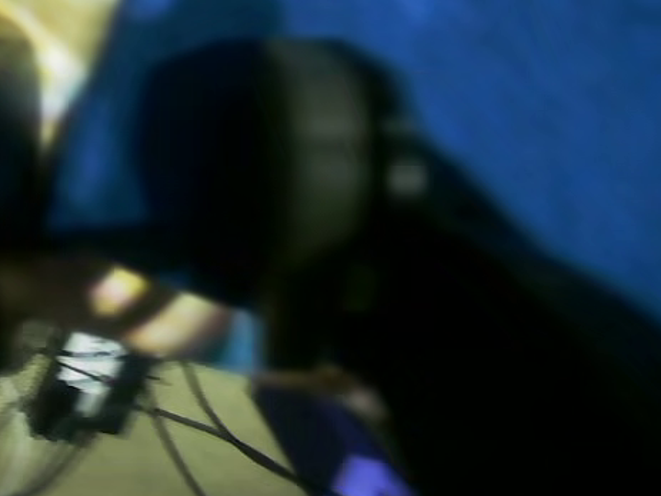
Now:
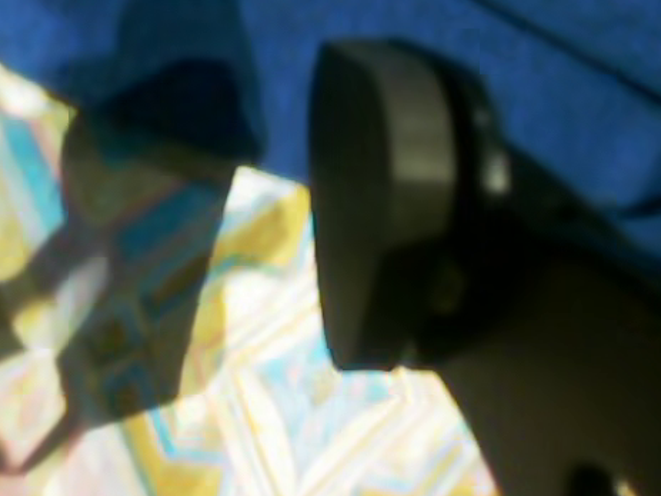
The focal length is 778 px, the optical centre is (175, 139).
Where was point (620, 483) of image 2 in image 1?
on the gripper
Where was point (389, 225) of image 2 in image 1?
on the gripper
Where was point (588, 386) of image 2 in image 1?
on the gripper
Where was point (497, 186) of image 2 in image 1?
on the gripper
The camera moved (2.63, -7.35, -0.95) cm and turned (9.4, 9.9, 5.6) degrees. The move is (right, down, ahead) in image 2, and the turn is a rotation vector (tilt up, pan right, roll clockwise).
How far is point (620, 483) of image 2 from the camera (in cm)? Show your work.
Match in image 1: it moves with the camera, so can't triangulate
Estimated depth ≈ 6.7 cm
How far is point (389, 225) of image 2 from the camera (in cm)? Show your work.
Match in image 1: it moves with the camera, so can't triangulate
Estimated depth ≈ 8.2 cm
